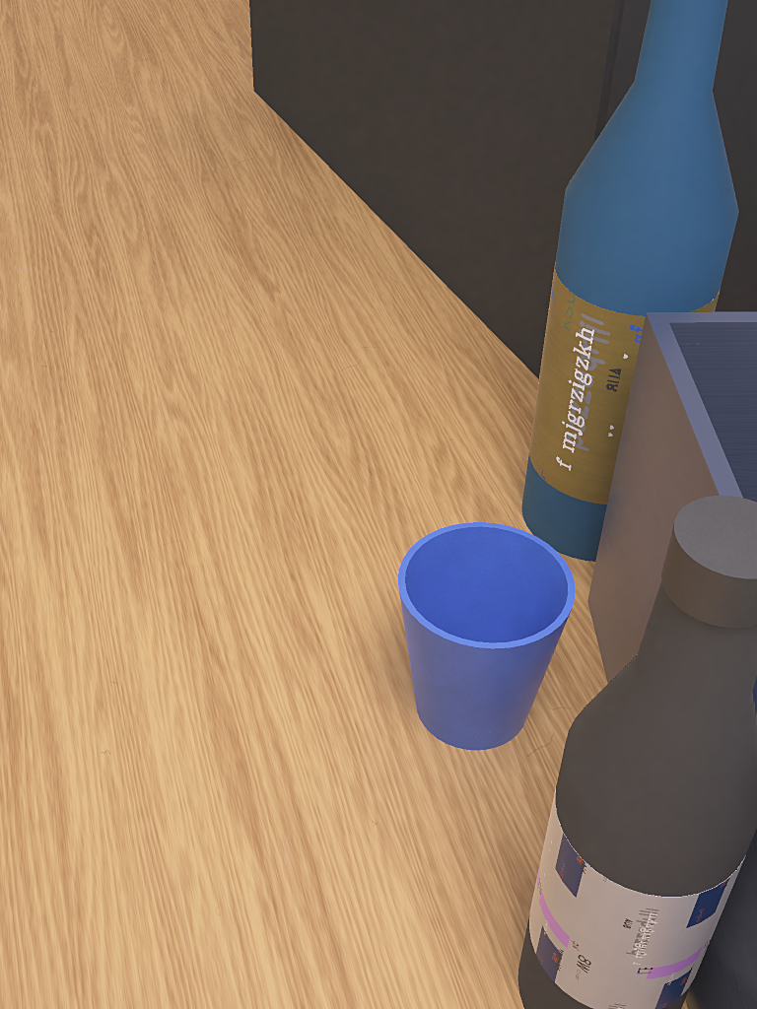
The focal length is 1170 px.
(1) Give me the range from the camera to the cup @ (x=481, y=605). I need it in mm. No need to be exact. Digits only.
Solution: 533
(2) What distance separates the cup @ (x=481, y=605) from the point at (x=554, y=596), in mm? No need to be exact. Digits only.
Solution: 44
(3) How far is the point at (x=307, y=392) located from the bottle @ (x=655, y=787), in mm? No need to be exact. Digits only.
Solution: 441
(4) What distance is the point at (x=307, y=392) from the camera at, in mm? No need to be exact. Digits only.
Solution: 717
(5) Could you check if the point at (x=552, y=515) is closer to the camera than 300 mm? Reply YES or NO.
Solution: NO.
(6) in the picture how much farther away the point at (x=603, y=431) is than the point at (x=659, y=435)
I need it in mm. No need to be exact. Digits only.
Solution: 96
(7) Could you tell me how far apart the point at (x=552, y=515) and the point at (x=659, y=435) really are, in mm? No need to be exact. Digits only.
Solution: 150
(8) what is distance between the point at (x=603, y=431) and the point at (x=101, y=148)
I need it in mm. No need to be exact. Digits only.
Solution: 594
